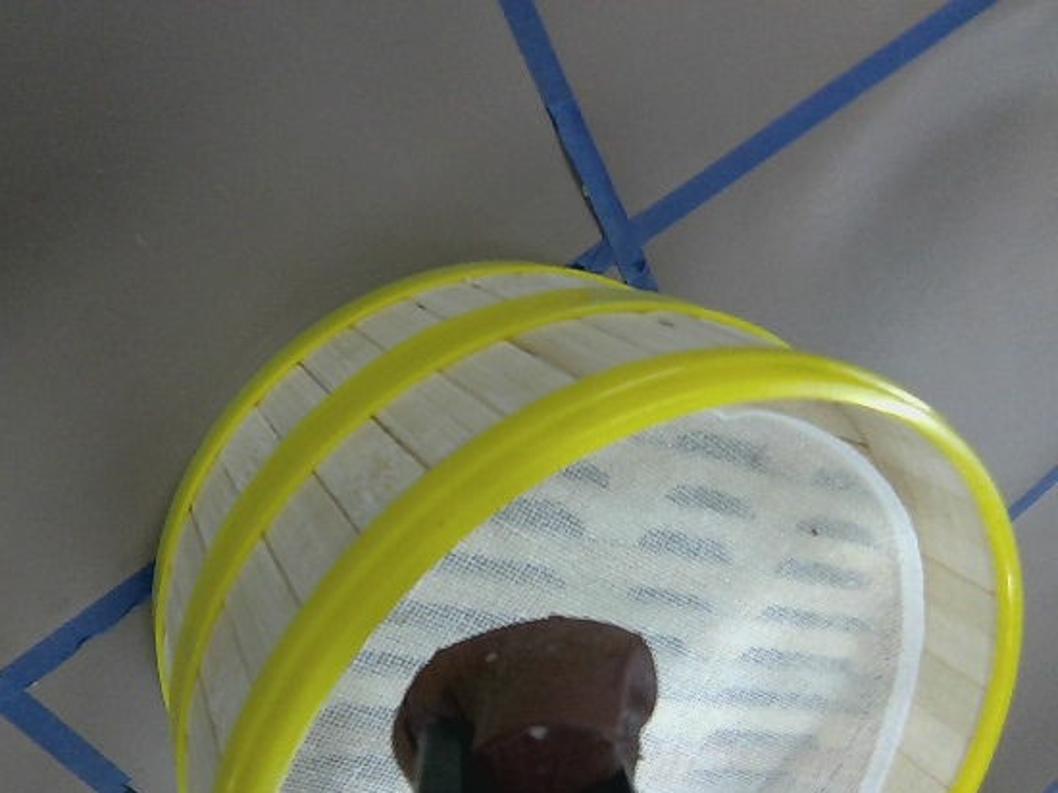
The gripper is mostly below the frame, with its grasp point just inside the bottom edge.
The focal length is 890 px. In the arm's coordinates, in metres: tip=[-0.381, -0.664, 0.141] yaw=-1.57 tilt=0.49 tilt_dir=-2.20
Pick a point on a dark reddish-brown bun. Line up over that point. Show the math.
Dark reddish-brown bun: pixel (535, 697)
Where the gripper would land: (406, 629)
Error right in the image ≈ -0.001 m
Error up in the image ≈ 0.024 m (as if seen from straight overhead; perspective puts the point's pixel below the landing spot)
Image right, in the arm's axes = (cos(yaw), sin(yaw)) = (cos(-1.57), sin(-1.57)) = (0.001, -1.000)
Image up, in the arm's axes = (-sin(yaw), cos(yaw)) = (1.000, 0.001)
Move = error right · image right + error up · image up = -0.001 · (0.001, -1.000) + 0.024 · (1.000, 0.001) = (0.024, 0.001) m
Target = tip + move = (-0.381, -0.664) + (0.024, 0.001) = (-0.357, -0.663) m
Length of the move = √(0.024² + 0.001²) = 0.024 m
Lined up to begin with (within 0.02 m)? 0.024 ≥ 0.02, so no
